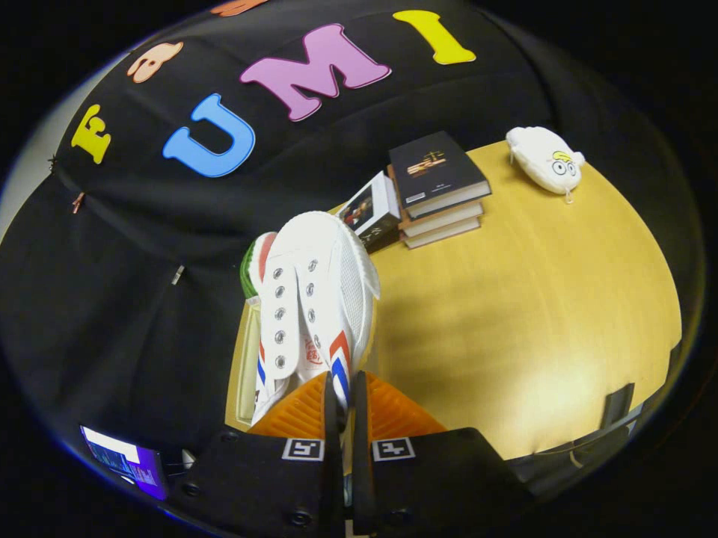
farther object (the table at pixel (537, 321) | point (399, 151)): Point (399, 151)
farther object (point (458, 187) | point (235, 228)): Point (235, 228)
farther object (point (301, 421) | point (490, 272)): Point (490, 272)
